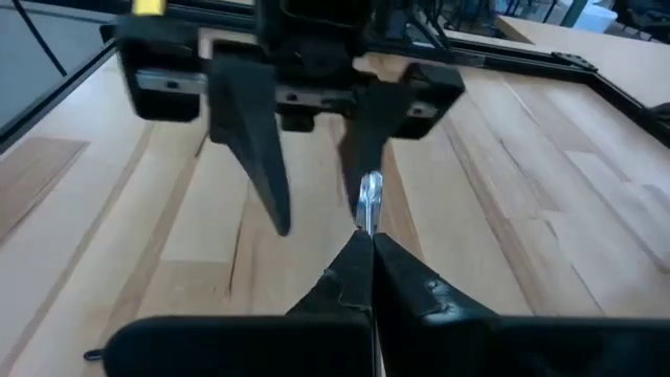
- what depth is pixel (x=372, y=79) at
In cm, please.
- 18.8 cm
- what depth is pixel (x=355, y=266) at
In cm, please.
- 7.8 cm
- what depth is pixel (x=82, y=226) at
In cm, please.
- 22.0 cm
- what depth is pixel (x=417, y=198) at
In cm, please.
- 29.6 cm
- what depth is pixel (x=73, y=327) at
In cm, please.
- 17.5 cm
